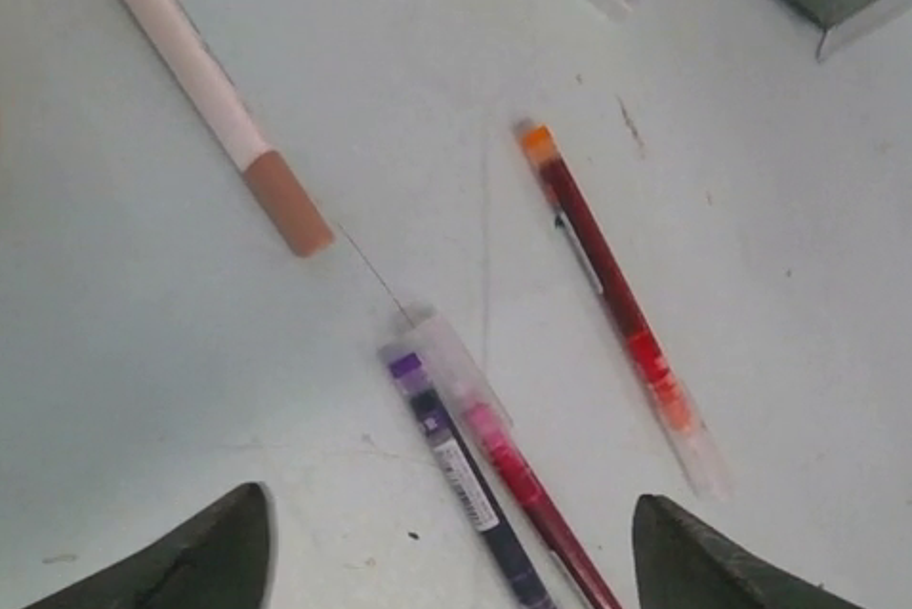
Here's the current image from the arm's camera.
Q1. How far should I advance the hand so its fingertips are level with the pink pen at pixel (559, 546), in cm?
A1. 5.3 cm forward.

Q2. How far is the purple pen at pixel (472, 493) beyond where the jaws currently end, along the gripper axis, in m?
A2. 0.061 m in the pointing direction.

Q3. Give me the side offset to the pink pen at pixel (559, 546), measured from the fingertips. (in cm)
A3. Something like 3.4 cm to the right.

